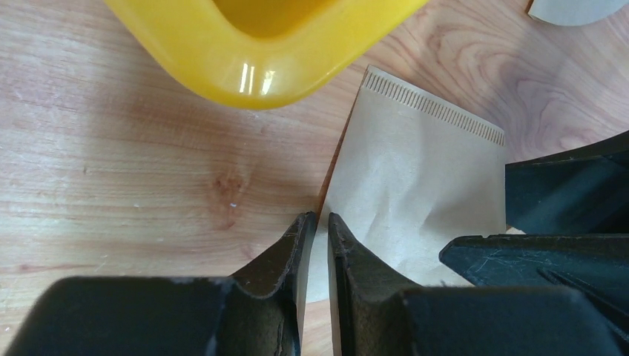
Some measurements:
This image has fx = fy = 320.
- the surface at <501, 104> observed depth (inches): 7.3
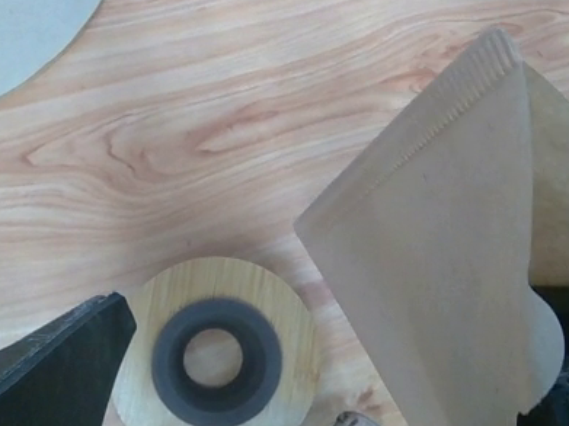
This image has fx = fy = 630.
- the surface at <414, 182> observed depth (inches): 4.8
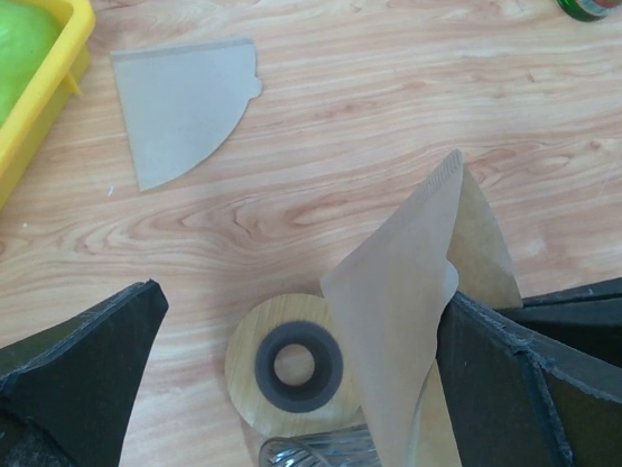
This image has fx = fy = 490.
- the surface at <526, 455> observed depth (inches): 3.5
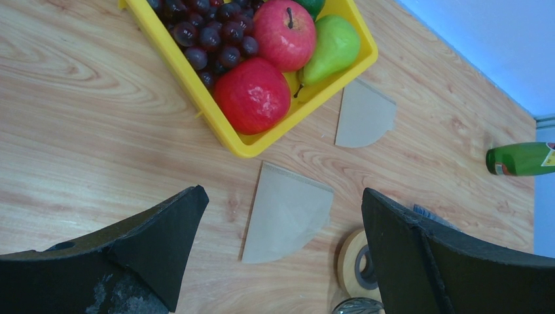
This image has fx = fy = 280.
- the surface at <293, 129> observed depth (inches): 14.5
